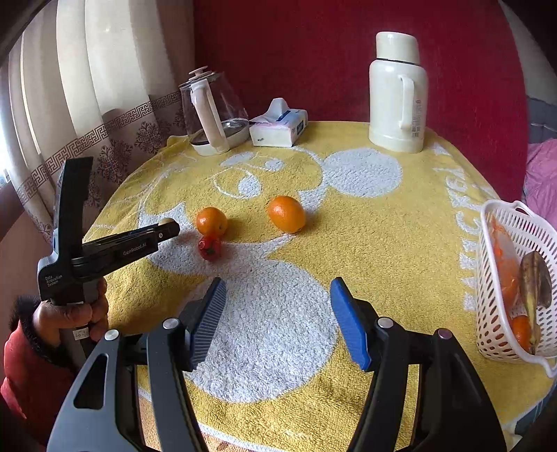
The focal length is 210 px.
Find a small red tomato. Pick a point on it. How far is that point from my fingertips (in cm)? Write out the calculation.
Where the fingertips would meet: pixel (277, 287), depth ≈ 12.9 cm
Small red tomato: pixel (209, 243), depth ≈ 22.0 cm
Forward = object depth − fingertip depth = 22.0 − 12.9 = 9.1 cm
Right of the fingertips ≈ -7.1 cm
Down from the fingertips ≈ -2.0 cm
Total distance = √(forward² + right² + down²) = √(9.1² + (-7.1)² + (-2.0)²) = 11.7 cm
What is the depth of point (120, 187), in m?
0.406
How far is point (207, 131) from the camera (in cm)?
37.0
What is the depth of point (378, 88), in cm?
30.3
